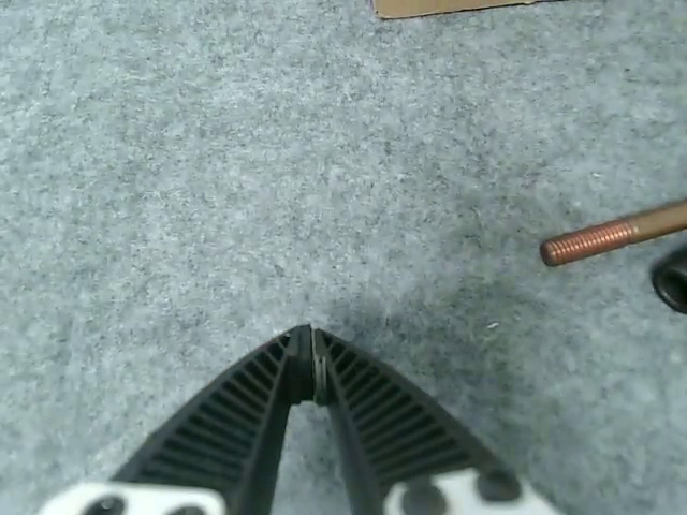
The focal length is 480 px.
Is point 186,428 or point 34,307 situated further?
point 34,307

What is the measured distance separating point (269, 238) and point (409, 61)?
0.322 ft

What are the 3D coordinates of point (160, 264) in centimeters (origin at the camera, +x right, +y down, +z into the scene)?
(-6.5, 0.2, 17.5)

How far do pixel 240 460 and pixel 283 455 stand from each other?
0.224ft

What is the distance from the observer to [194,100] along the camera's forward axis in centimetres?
20.1

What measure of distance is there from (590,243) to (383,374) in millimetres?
98

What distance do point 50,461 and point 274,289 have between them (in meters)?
0.087

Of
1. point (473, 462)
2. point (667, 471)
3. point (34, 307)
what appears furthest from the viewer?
point (34, 307)

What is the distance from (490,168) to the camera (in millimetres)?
184

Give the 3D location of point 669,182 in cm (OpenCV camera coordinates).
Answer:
(12.1, -2.8, 17.9)

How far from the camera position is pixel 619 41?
0.205 meters

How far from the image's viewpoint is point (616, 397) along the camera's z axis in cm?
15.3

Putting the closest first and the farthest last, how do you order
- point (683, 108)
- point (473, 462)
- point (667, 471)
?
point (473, 462)
point (667, 471)
point (683, 108)

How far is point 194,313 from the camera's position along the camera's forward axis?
0.168m

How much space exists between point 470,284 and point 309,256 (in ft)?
0.188

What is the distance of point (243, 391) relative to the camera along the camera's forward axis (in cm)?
10.4

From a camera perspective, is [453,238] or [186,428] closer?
[186,428]

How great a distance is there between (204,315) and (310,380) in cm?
6.6

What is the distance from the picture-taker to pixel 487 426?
151 millimetres

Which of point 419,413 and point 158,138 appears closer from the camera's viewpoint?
point 419,413

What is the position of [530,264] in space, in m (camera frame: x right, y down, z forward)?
(0.066, 0.002, 0.170)

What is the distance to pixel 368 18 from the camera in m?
0.215

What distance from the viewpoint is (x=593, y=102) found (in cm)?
19.4
